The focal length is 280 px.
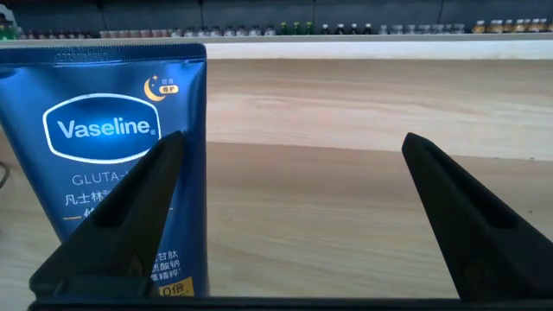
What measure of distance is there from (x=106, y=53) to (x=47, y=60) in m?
0.024

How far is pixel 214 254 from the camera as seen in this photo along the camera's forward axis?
0.250 metres

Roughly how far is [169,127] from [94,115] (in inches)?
1.26

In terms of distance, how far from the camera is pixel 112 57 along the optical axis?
0.118m

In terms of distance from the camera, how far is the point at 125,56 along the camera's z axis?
0.119 meters

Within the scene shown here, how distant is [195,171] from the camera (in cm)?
14.0

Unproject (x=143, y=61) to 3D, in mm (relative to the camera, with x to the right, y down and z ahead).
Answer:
(-56, -40, 120)

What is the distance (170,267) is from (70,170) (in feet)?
0.222

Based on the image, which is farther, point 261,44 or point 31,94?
point 261,44

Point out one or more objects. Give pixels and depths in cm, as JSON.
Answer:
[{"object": "tube", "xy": [112, 155], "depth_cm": 13.1}]

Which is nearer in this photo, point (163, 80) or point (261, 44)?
point (163, 80)

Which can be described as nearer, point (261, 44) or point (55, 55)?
point (55, 55)

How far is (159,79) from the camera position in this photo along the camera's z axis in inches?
4.86

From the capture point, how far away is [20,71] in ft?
0.378

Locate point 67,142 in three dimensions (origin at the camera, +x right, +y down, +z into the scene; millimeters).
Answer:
(-93, -6, 126)

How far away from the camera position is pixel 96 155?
0.425 ft

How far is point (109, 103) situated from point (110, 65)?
0.016m

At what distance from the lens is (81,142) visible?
127 mm
